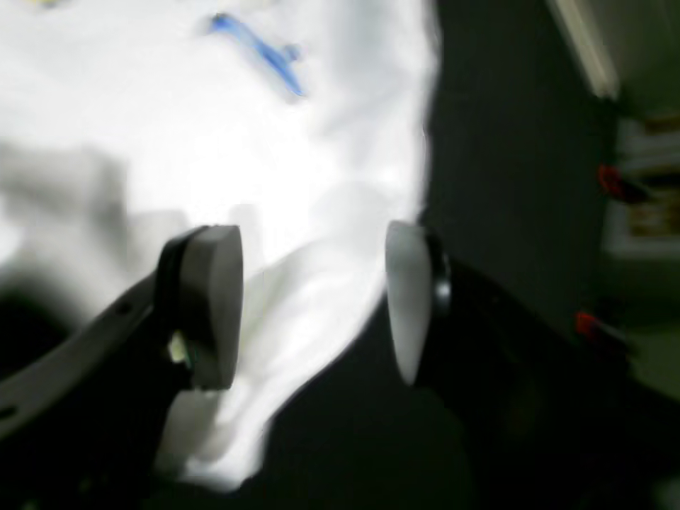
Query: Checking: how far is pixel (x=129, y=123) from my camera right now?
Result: Close to 16.9 centimeters.
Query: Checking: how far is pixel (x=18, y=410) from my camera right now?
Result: Close to 4.8 centimeters.
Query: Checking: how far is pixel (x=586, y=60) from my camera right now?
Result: Close to 64.9 centimeters.
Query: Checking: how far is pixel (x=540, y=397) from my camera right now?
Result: Close to 6.0 centimeters.
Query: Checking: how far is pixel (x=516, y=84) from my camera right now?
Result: Close to 47.7 centimeters.
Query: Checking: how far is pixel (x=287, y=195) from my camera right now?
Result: Close to 23.0 centimeters.
